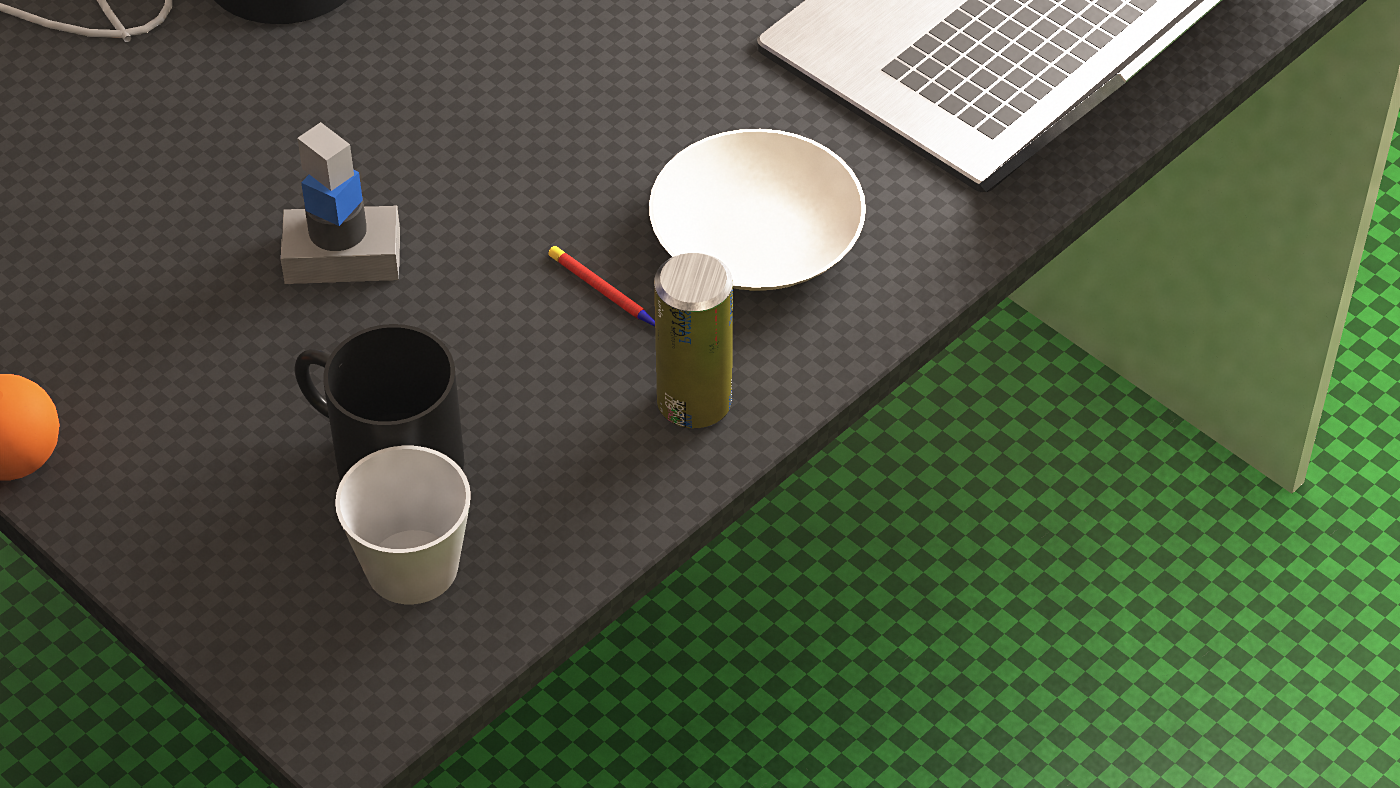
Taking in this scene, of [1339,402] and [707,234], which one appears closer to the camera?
[707,234]

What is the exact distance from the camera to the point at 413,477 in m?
1.98

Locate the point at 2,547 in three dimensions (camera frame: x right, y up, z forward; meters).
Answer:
(-0.692, -0.152, 2.919)

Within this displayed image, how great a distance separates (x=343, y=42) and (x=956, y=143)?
1.610ft

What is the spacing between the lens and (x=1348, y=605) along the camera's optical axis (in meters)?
2.87

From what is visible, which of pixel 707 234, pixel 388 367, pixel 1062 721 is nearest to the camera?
pixel 388 367

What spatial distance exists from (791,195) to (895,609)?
76.7 cm

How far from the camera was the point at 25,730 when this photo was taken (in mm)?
2782

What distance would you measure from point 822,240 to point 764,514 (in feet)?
2.65

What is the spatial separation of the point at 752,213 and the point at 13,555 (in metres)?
1.06

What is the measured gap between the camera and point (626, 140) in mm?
2246

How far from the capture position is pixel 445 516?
1985mm

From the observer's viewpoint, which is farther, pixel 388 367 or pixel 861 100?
pixel 861 100

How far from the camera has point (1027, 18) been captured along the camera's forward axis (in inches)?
91.01

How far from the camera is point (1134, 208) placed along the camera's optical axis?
287.5 cm

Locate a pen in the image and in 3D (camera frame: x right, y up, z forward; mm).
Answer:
(600, 285), at (-72, 79, 2142)

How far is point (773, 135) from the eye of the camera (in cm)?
220.4

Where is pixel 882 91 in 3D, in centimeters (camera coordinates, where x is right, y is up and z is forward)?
(14.0, 23.3, 226.2)

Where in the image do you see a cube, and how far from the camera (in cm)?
(332, 200), 209.1 cm
